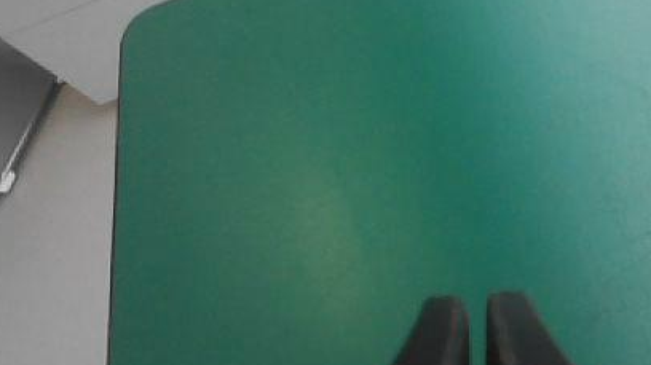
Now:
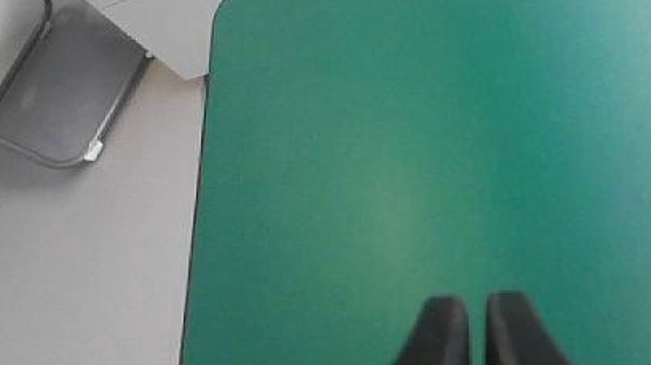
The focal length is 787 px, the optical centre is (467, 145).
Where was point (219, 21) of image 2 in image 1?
[128, 44]
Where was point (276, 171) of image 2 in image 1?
[198, 190]
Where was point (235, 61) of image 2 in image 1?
[149, 82]
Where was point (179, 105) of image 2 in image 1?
[94, 130]
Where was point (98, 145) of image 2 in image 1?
[10, 176]
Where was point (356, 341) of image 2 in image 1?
[289, 352]
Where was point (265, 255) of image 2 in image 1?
[191, 275]
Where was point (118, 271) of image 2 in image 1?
[38, 308]
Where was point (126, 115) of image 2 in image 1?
[37, 146]
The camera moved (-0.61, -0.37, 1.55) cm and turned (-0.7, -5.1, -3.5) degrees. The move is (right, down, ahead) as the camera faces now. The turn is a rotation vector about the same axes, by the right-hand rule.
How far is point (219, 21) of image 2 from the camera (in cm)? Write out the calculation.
Match in image 1: (128, 44)
Lens distortion: small
Corrected for the turn = (128, 44) rotated by (0.7, 5.1, 3.5) degrees = (214, 20)
Shift in x = 214 - 219 = -5 px, too small to triangulate
Estimated depth ≈ 68.6 cm
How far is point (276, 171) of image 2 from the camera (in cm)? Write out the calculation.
Match in image 1: (198, 190)
Lens distortion: small
Corrected for the turn = (198, 190) rotated by (0.7, 5.1, 3.5) degrees = (272, 165)
Shift in y = 165 - 171 = -6 px, too small to triangulate
Estimated depth ≈ 58.3 cm
